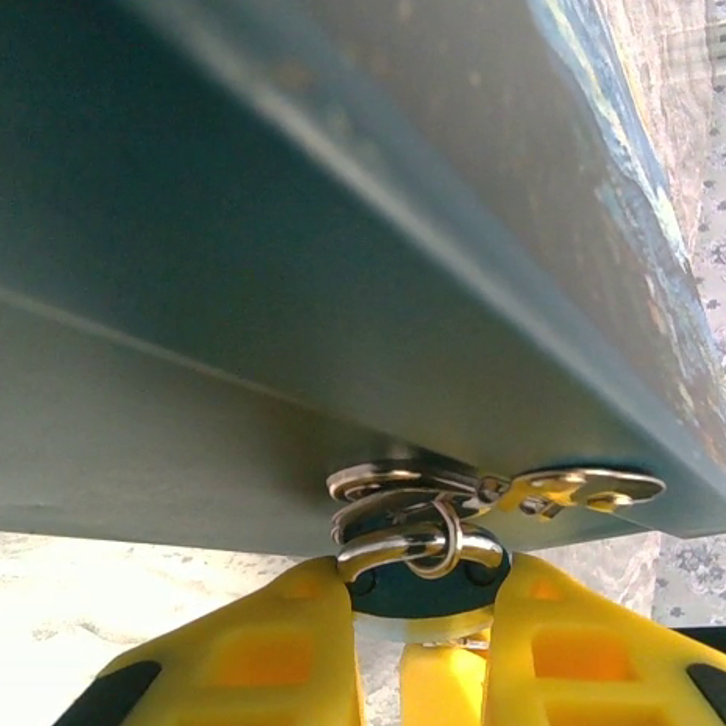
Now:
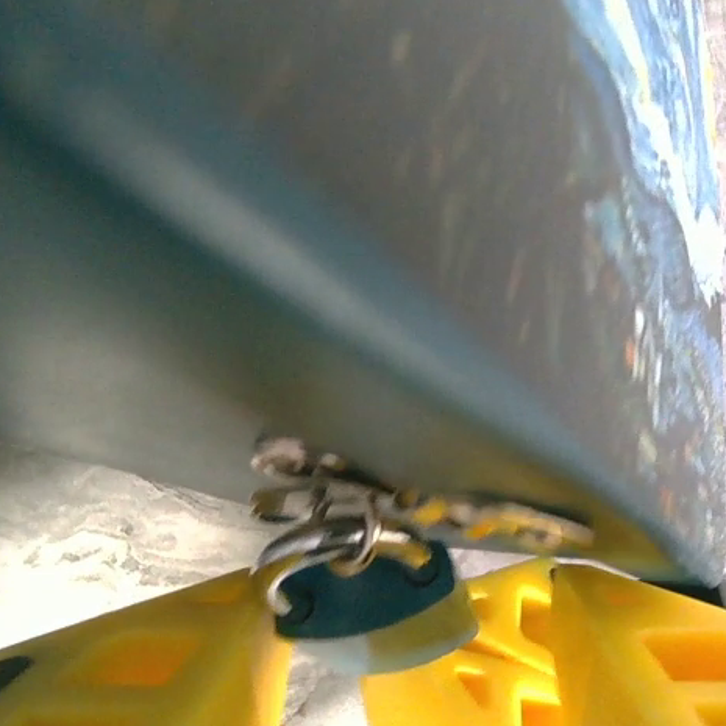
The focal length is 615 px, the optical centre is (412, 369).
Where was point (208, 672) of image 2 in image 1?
on the gripper
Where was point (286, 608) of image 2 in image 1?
moved
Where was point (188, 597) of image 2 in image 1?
on the gripper
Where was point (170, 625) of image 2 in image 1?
on the gripper
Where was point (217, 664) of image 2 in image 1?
on the gripper
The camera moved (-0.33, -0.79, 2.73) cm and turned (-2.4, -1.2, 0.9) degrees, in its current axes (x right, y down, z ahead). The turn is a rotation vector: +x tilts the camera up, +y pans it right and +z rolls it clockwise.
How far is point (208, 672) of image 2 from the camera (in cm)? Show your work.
In image 1: it moves with the camera, so can't triangulate
Depth ≈ 6.2 cm
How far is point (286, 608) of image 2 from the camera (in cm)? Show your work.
In image 1: it moved, so can't triangulate
Depth ≈ 8.2 cm
